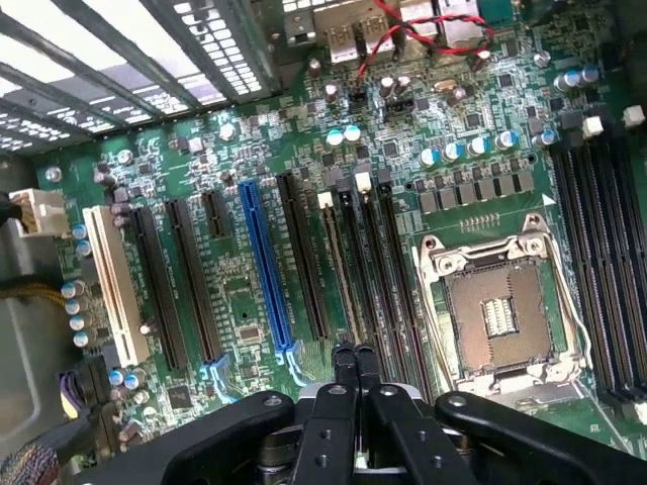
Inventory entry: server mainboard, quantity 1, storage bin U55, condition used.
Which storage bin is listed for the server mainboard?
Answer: Bin U55
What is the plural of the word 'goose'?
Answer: Geese
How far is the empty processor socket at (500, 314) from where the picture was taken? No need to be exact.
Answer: 214 millimetres
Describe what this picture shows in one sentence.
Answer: A black gripper reaches over a computer motherboard mounted inside a metal case, with expansion slots, memory slots and a processor socket in view.
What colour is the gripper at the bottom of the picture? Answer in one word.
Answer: Black
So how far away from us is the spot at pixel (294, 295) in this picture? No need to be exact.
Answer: 218 millimetres
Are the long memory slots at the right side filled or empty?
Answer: They are empty.
